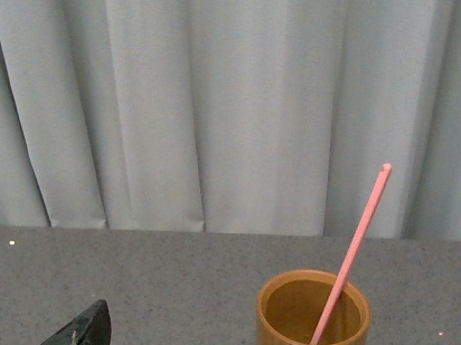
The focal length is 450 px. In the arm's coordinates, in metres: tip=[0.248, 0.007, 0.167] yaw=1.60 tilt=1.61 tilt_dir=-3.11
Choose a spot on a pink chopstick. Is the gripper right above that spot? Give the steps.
Pink chopstick: pixel (383, 178)
Going straight down, the gripper lands: below the image
Gap right in the image ≈ 0.087 m
Gap up in the image ≈ 0.218 m
Image right, in the arm's axes = (cos(yaw), sin(yaw)) = (cos(1.60), sin(1.60)) = (-0.029, 1.000)
Image up, in the arm's axes = (-sin(yaw), cos(yaw)) = (-1.000, -0.029)
Move = gap right · image right + gap up · image up = 0.087 · (-0.029, 1.000) + 0.218 · (-1.000, -0.029) = (-0.221, 0.081) m
Target = tip + move = (0.248, 0.007) + (-0.221, 0.081) = (0.027, 0.088) m
Distance to move = √((-0.221)² + 0.081²) = 0.235 m
Lined up (within 0.02 m)? 0.235 ≥ 0.02, so no
